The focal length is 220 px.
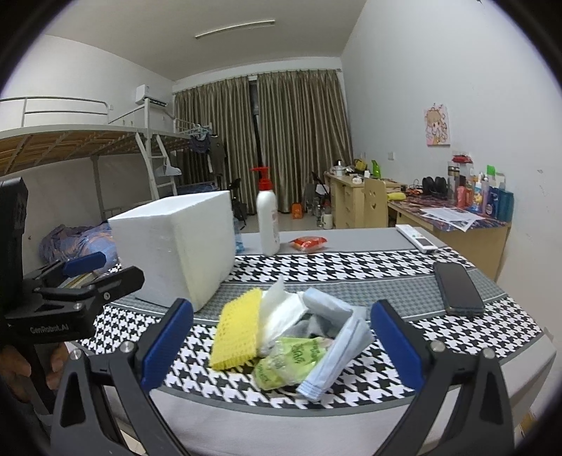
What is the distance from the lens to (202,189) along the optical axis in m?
3.530

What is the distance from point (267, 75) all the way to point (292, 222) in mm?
2826

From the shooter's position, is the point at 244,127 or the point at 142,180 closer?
the point at 142,180

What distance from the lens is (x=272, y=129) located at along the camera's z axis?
11.602 feet

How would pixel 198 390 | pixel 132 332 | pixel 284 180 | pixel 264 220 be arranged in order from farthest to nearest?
pixel 284 180
pixel 264 220
pixel 132 332
pixel 198 390

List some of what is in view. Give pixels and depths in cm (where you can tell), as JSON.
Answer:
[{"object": "foam box", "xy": [176, 245], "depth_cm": 26.5}, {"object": "table", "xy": [457, 337]}, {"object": "yellow net", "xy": [237, 333]}]

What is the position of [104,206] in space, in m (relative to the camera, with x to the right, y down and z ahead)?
(-2.266, -0.423, 2.050)

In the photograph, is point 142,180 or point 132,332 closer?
point 132,332

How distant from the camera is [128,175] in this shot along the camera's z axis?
2485 mm

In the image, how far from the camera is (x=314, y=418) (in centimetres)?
14.5

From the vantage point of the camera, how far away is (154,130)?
1.777 metres

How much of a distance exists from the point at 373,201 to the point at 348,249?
84.3 centimetres

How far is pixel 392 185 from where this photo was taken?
1.753 metres

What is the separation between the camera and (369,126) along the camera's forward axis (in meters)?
2.470

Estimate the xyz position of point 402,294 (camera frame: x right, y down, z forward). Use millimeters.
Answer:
(201, 92, 310)

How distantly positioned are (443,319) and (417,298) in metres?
0.063

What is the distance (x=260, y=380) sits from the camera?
174 millimetres

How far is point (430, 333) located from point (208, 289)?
343mm
